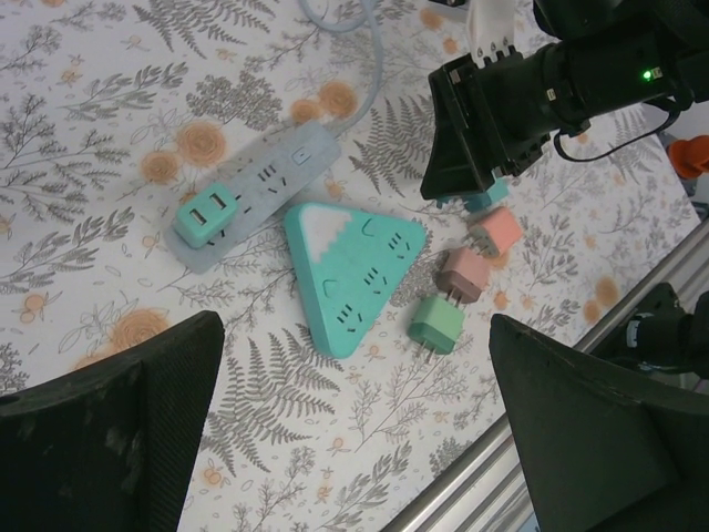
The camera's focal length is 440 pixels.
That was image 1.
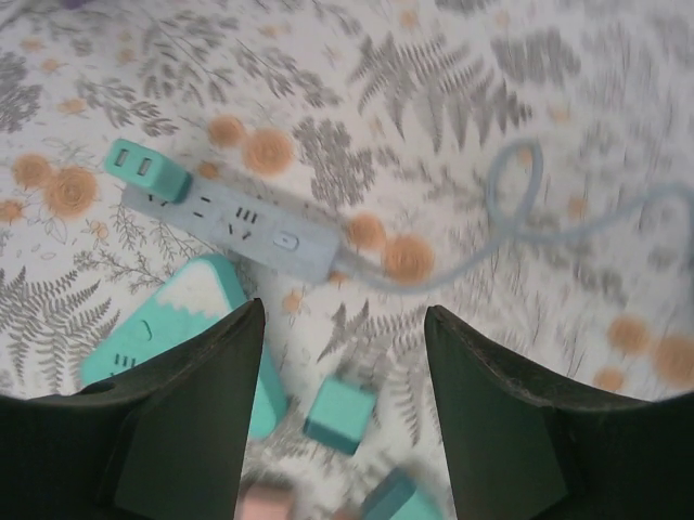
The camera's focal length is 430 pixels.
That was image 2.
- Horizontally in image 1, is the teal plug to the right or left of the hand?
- left
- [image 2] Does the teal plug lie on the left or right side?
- left
